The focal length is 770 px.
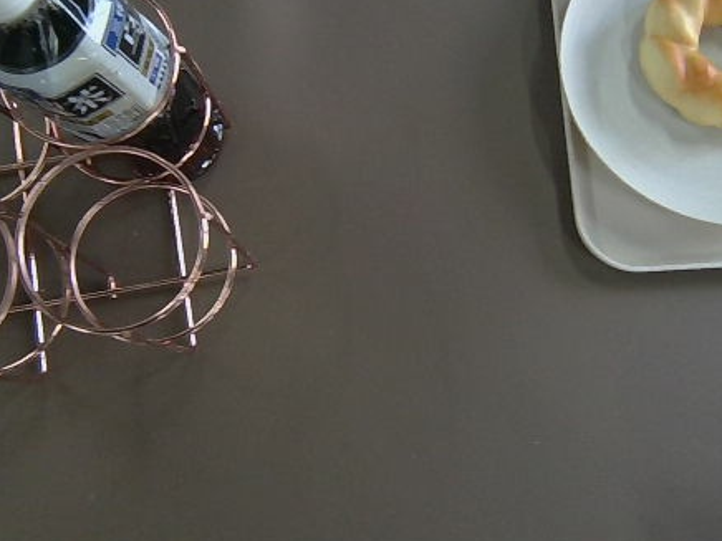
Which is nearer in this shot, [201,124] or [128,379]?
[201,124]

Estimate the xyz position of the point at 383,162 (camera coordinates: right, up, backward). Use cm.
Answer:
(1.4, 6.6, -47.1)

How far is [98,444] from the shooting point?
17.72 inches

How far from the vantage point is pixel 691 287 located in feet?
1.467

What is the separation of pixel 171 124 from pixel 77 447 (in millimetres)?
197

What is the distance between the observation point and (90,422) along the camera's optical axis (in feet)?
1.485

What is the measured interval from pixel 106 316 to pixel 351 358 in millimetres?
147

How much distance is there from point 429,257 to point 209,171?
0.475 ft

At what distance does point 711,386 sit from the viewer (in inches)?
17.20

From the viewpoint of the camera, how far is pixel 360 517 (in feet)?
1.427

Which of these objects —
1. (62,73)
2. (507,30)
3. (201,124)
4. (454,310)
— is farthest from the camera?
(507,30)

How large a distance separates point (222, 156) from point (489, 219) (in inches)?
6.60

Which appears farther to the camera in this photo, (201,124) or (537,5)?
(537,5)

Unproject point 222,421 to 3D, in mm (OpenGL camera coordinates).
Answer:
(-79, -86, -449)

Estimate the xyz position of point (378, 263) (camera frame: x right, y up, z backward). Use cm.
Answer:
(1.1, 0.4, -46.0)

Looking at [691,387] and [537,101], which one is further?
[537,101]

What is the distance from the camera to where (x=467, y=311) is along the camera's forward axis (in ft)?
1.482

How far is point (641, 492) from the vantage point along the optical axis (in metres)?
0.429

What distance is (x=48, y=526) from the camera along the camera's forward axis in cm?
44.3

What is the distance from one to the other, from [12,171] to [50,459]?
0.176 m

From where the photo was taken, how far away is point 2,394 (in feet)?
1.504

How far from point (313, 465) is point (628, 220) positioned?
0.234m

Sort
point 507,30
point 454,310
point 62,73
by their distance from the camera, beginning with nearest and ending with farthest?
point 62,73 → point 454,310 → point 507,30
